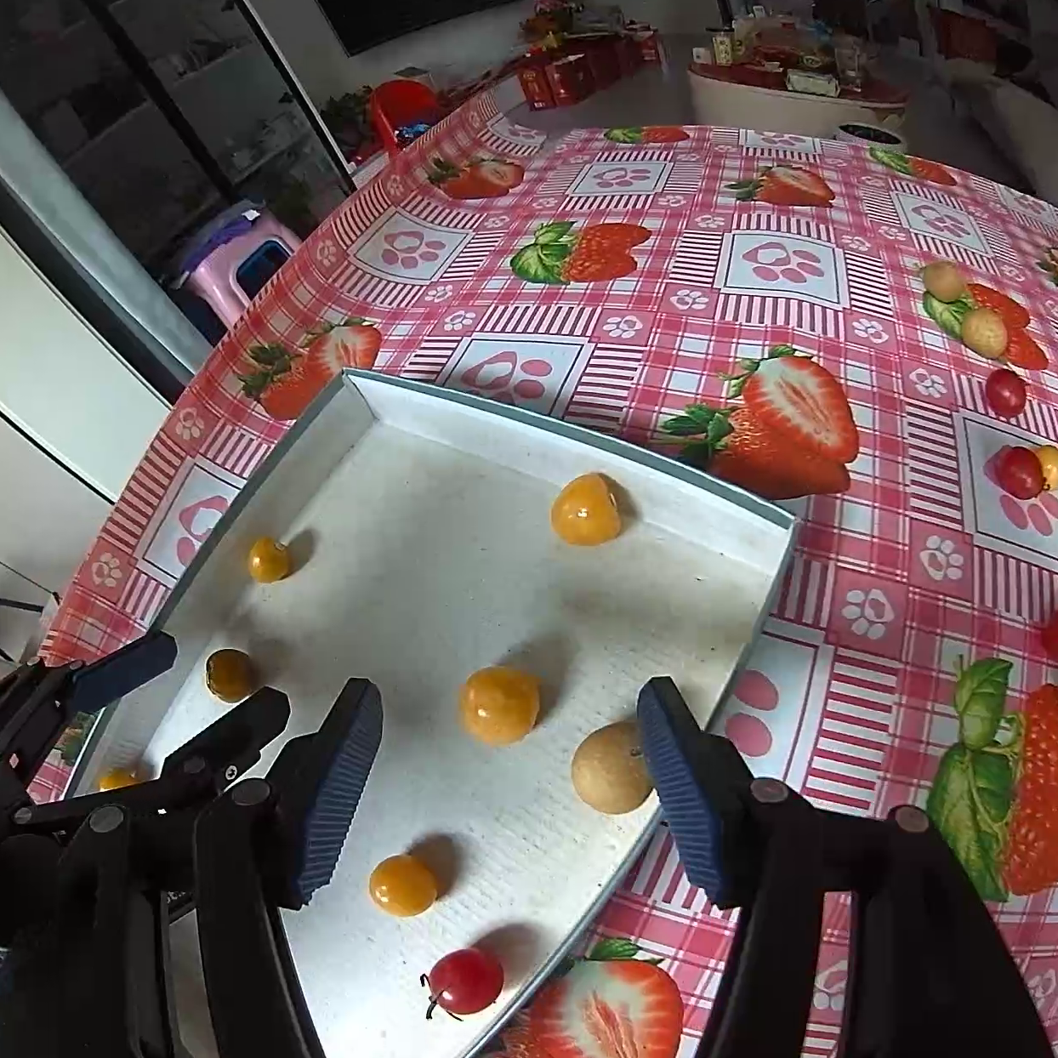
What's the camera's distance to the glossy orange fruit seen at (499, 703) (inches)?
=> ~5.9 inches.
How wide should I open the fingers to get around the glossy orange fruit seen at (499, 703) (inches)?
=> ~1.0 inches.
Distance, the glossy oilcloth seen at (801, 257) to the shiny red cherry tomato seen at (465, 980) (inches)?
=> ~14.3 inches.
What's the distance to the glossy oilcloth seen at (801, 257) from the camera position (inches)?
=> ~9.0 inches.
